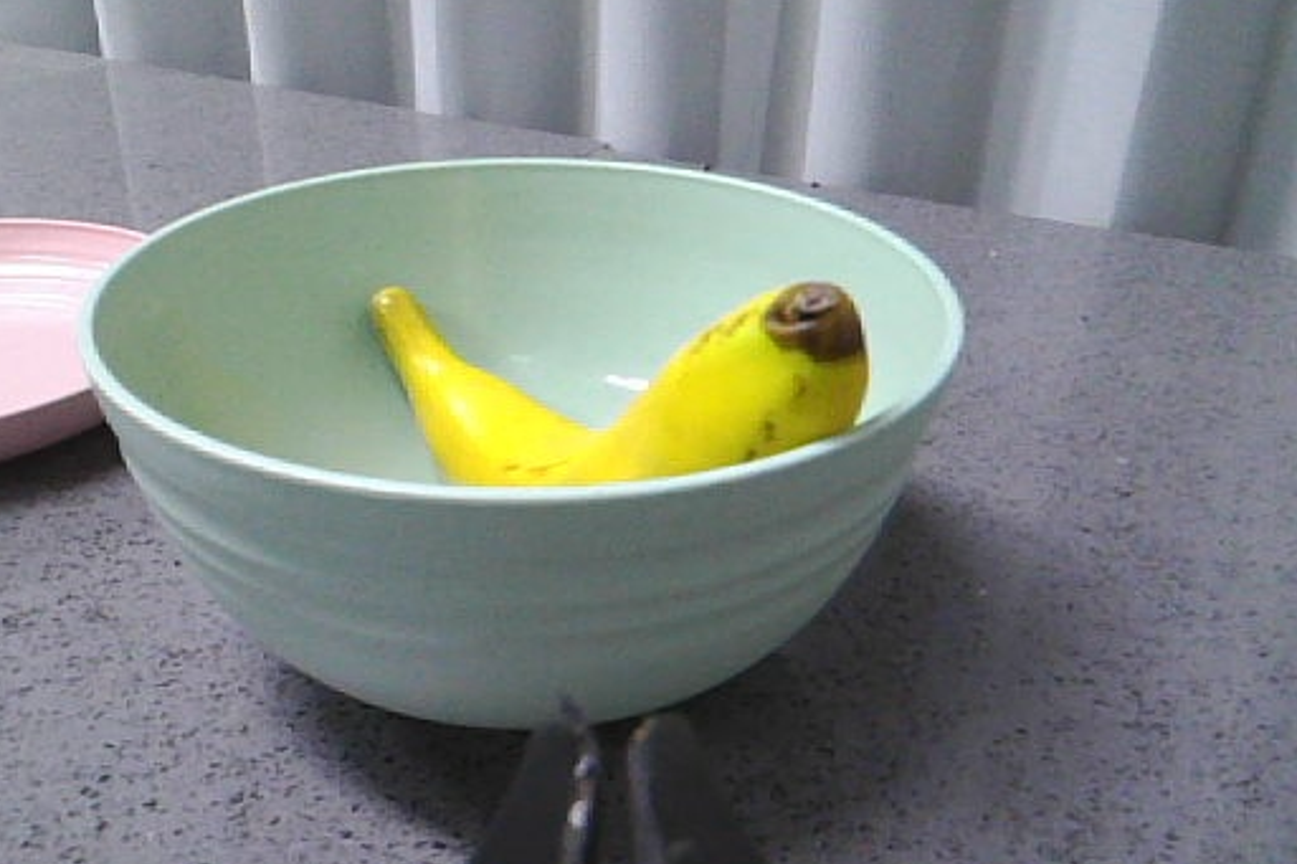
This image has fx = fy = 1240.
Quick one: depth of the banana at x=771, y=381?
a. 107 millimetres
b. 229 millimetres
b.

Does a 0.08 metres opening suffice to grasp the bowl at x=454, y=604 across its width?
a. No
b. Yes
a.

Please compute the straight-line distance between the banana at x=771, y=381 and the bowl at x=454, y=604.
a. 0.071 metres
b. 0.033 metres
a.

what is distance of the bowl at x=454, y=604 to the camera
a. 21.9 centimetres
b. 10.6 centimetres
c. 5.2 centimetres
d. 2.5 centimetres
a.

